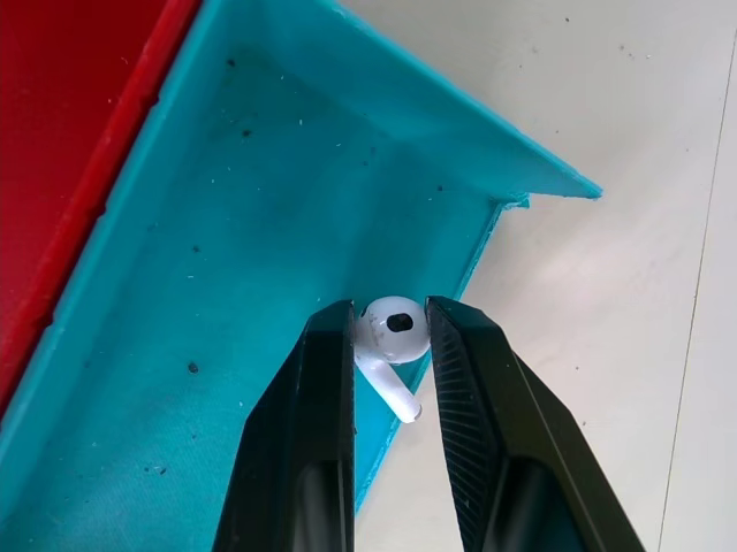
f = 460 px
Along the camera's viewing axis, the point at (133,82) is 7.1 cm out.
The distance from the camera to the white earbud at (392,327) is 10.0 cm.
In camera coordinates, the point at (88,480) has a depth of 10.3 cm.
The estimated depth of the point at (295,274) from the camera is 10.8 cm.
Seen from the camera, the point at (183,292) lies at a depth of 10.1 cm.
